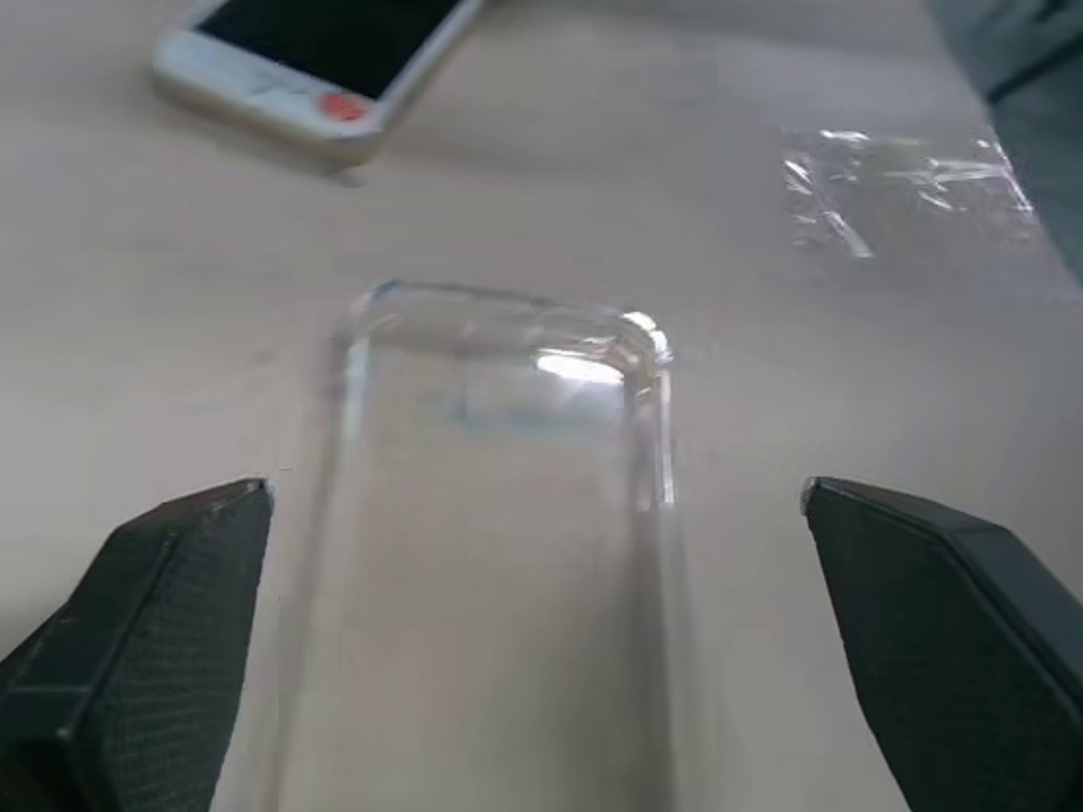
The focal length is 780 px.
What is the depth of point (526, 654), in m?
0.12
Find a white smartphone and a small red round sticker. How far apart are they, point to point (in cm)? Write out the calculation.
White smartphone: at (324, 73), depth ~ 17.5 cm
Small red round sticker: at (342, 106), depth ~ 17.1 cm
Gap across the image ~ 1.1 cm
Depth gap = 17.5 - 17.1 = 0.4 cm
Distance = sqrt(gap across the image**2 + depth gap**2) = sqrt(1.1**2 + 0.4**2) = 1.2 cm
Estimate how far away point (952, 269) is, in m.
0.18
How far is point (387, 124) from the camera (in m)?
0.17
